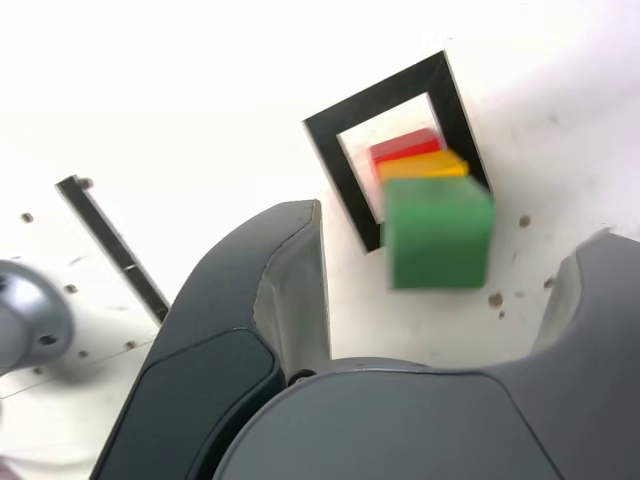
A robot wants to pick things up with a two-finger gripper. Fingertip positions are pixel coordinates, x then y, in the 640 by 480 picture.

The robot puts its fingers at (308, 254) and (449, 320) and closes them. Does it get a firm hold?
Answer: No

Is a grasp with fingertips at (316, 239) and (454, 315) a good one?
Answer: No

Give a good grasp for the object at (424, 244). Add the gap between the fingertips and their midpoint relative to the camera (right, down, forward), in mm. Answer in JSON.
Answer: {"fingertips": [[358, 221], [498, 206]], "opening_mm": 64, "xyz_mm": [51, -12, 180]}

